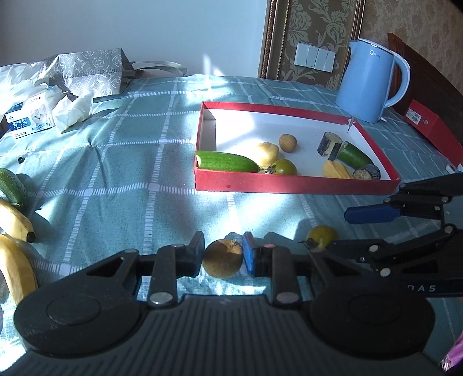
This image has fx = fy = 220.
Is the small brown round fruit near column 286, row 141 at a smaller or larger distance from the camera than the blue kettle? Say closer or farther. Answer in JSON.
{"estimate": "closer"}
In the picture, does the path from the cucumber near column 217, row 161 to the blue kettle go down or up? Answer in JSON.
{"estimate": "up"}
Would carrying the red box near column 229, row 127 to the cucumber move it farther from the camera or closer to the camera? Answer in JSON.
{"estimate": "closer"}
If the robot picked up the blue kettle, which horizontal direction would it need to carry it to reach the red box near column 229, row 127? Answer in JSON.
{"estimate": "left"}
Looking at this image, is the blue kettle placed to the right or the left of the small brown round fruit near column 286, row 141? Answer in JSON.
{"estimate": "right"}
